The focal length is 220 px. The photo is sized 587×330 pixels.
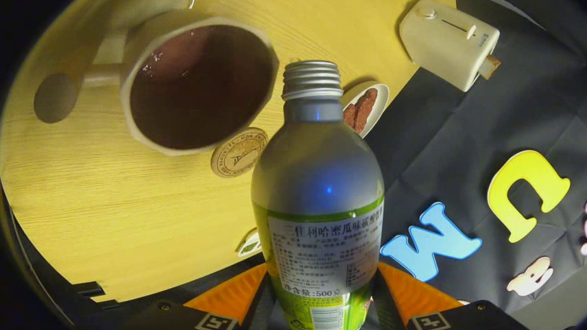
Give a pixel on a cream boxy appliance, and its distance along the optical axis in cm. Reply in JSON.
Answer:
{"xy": [450, 42], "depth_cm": 24.2}

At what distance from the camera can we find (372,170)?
88 mm

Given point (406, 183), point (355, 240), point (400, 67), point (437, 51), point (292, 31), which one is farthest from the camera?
point (406, 183)

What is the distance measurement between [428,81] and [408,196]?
46.1 cm

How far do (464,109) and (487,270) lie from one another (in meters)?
0.709

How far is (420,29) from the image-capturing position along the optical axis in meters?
0.270

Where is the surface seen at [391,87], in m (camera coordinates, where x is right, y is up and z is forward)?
(0.251, 0.240, 0.521)

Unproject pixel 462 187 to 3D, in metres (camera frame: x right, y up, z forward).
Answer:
(0.545, -0.080, 0.577)

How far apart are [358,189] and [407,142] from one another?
68.7cm

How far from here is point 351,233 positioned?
0.275 feet

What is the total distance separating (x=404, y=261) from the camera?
705 mm

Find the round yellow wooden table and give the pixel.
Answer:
[88,216]

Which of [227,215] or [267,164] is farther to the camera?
[227,215]

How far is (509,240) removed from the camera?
0.468 meters

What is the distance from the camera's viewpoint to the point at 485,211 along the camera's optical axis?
1.743 feet

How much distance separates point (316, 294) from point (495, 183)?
29.93 inches

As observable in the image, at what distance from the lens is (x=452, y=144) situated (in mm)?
585

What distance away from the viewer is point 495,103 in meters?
0.475

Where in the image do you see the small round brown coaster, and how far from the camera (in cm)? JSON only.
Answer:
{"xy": [238, 152], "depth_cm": 34.4}

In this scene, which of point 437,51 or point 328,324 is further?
point 437,51
